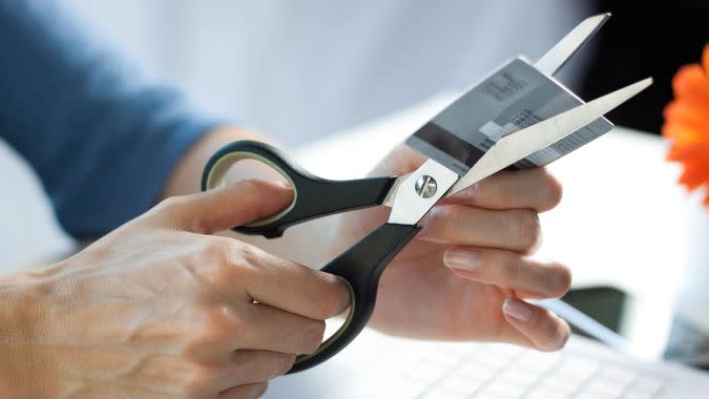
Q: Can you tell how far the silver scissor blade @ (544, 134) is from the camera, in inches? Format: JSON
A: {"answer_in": 23.0}
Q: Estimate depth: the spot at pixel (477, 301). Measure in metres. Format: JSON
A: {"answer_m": 0.692}
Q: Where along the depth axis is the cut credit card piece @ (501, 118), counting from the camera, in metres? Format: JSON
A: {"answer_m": 0.588}
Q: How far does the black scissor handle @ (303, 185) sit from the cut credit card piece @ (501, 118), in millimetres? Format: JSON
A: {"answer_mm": 95}
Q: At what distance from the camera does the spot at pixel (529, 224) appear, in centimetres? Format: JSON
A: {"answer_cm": 65.0}
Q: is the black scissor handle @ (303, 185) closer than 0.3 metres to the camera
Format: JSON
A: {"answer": false}
